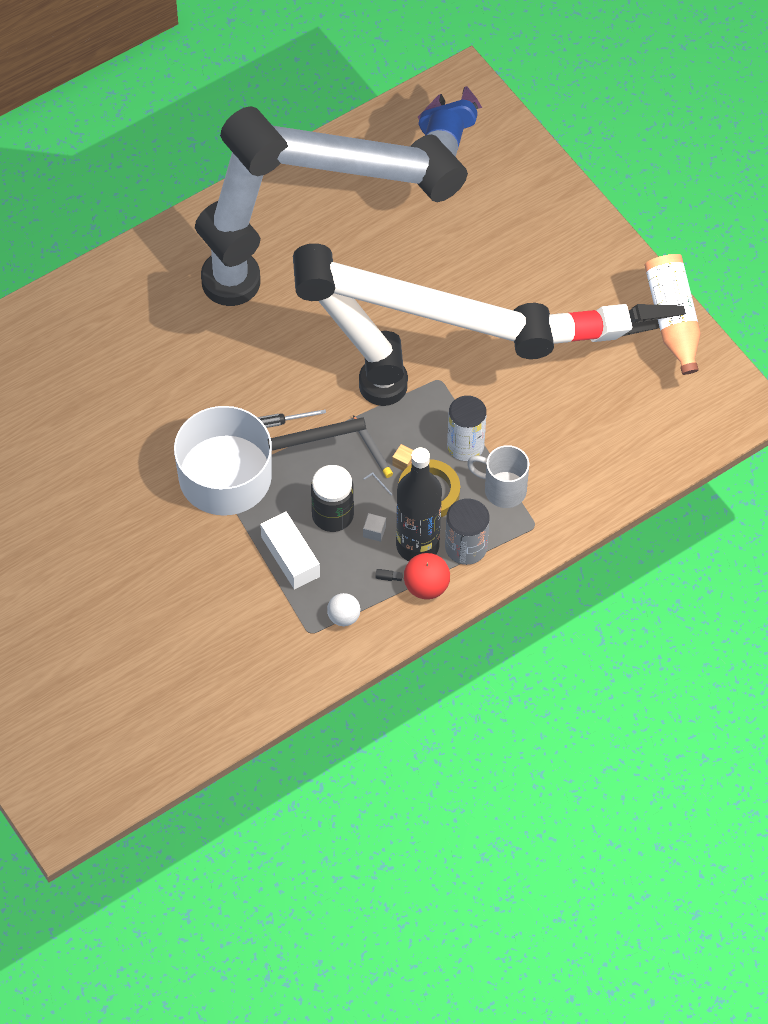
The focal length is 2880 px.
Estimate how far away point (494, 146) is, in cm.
546.0
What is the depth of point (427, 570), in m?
4.915
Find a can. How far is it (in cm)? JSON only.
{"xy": [466, 427], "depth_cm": 500.7}
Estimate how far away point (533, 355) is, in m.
4.939
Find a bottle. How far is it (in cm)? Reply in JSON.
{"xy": [418, 509], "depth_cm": 484.5}
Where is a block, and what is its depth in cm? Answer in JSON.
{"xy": [374, 527], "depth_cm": 500.4}
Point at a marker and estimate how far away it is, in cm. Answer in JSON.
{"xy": [375, 452], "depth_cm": 510.1}
